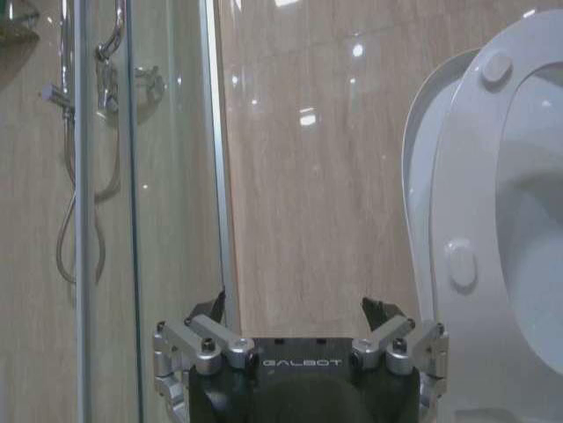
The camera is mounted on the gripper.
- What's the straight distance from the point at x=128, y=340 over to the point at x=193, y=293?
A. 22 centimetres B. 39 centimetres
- A
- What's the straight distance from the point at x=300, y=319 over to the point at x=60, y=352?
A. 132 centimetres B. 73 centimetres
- B
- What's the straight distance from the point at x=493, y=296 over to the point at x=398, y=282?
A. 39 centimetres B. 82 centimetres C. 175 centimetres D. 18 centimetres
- A
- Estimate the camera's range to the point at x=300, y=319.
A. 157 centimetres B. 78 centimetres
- B
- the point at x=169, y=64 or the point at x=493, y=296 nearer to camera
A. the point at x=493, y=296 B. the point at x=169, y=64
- A
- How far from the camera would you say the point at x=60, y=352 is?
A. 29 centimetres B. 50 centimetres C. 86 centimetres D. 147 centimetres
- C
